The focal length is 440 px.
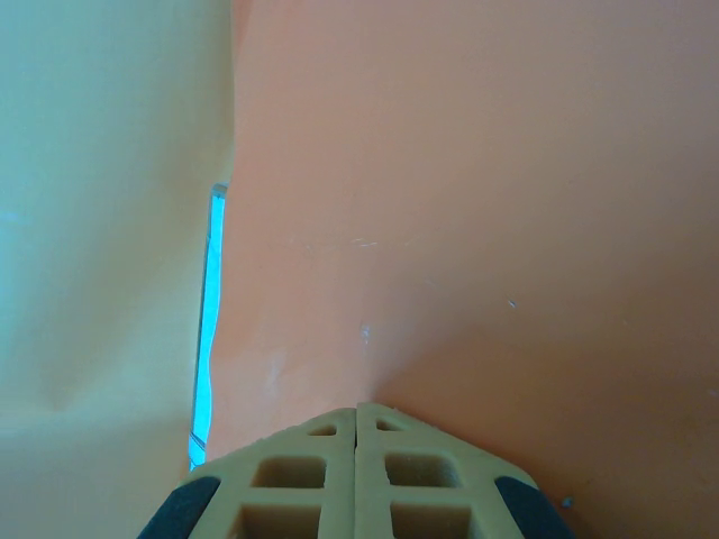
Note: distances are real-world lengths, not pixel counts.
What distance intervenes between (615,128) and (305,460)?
68 mm

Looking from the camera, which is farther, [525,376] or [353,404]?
[353,404]

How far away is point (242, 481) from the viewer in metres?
0.06

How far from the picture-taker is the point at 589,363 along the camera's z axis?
0.06 meters

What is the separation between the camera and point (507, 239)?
7.1 centimetres

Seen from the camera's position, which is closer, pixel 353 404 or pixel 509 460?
pixel 509 460

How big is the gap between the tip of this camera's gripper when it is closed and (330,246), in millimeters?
40

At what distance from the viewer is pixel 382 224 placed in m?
0.09

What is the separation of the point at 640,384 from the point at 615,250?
18 mm

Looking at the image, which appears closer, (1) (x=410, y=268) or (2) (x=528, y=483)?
(2) (x=528, y=483)

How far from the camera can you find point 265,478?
0.07 m

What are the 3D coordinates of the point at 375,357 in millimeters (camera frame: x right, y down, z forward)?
(4, 19, 94)

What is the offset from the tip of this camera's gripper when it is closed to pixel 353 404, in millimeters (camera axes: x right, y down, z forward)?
(-1, -3, 6)

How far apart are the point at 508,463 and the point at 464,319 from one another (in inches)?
0.93

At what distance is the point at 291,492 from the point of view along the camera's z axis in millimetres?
61

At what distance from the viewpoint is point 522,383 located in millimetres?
71

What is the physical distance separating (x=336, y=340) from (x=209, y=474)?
43mm

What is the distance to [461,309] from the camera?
78mm

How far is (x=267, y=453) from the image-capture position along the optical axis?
7.2 centimetres

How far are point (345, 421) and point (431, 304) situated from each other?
0.03 meters

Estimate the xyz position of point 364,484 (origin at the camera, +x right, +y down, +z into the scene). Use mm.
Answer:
(1, 31, 62)

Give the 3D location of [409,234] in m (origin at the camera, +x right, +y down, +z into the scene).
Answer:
(0.010, -0.006, 0.085)
